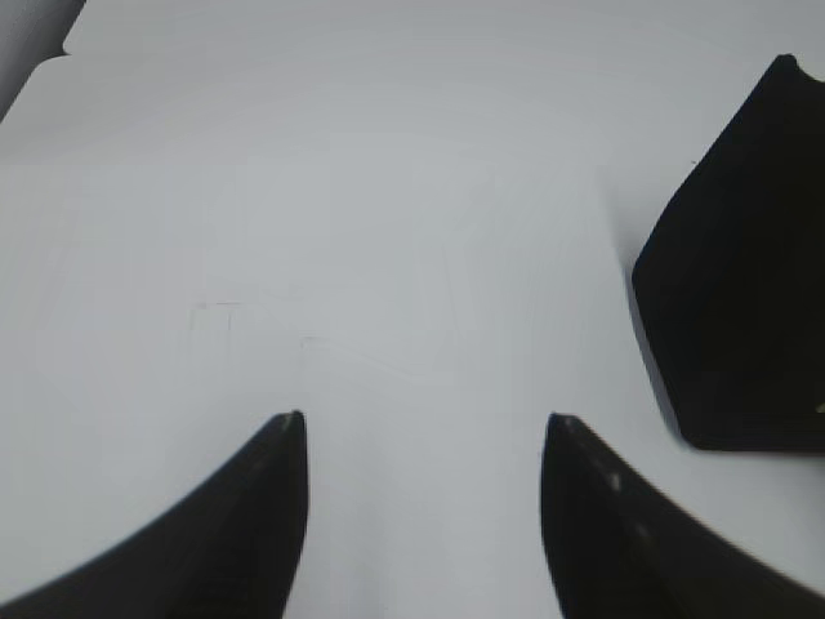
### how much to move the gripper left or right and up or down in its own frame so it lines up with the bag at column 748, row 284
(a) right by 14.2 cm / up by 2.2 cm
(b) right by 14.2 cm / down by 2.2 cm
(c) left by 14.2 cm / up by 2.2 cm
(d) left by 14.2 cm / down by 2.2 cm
b

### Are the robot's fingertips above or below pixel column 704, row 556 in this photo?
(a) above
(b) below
a

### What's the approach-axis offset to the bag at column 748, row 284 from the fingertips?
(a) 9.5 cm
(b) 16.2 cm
b

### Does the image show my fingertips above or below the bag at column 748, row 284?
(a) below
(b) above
a

